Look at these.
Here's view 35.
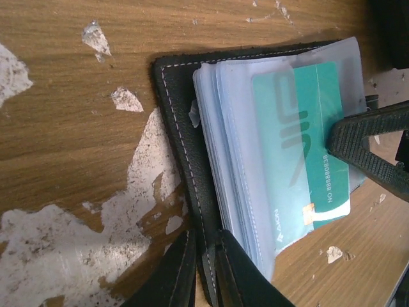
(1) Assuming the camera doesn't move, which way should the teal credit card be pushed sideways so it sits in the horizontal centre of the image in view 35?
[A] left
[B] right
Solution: A
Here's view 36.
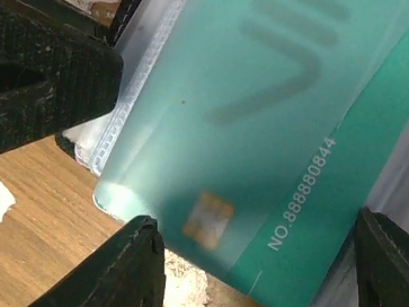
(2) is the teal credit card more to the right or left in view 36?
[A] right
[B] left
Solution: A
